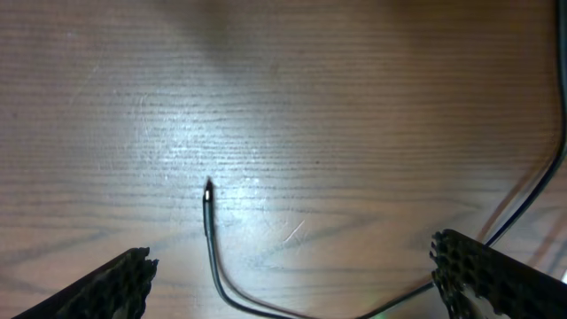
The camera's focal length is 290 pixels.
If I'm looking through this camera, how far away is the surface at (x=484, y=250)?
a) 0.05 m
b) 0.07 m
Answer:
b
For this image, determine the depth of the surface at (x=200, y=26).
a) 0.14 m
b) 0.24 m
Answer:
a
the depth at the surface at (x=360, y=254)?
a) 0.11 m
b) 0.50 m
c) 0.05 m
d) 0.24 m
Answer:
d
